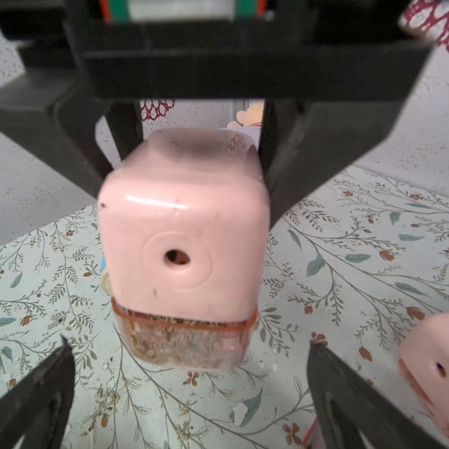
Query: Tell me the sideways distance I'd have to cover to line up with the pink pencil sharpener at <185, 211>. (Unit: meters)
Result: left 0.003
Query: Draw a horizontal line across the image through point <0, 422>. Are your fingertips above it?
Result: yes
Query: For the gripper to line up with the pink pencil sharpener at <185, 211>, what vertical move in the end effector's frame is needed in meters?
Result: up 0.059
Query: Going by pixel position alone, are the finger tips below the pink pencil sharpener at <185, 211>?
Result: yes
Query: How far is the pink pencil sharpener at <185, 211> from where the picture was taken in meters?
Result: 0.069
